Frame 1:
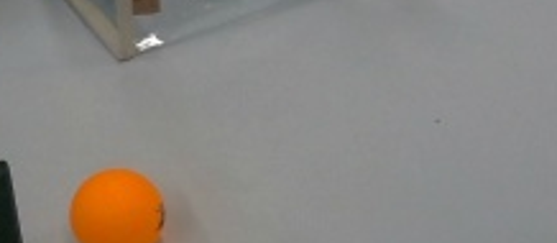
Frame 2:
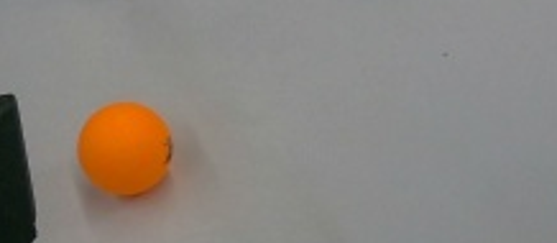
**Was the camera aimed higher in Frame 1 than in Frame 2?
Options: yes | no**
yes

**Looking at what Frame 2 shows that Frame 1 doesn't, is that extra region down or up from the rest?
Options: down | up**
down

